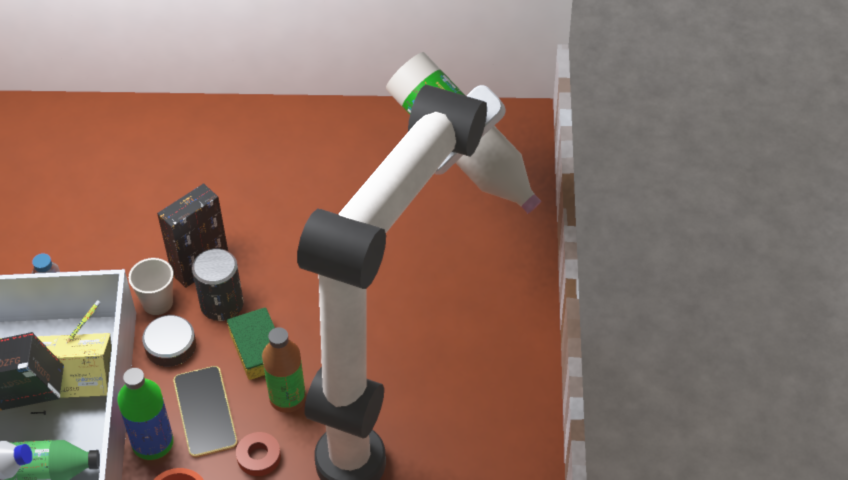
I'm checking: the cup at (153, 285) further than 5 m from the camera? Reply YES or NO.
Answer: NO.
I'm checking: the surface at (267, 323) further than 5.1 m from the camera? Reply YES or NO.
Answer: NO.
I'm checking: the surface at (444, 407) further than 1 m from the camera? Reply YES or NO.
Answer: YES.
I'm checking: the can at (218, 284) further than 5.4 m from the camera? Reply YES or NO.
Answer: NO.
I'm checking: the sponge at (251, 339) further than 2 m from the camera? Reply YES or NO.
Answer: YES.
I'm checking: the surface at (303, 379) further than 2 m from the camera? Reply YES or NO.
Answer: YES.
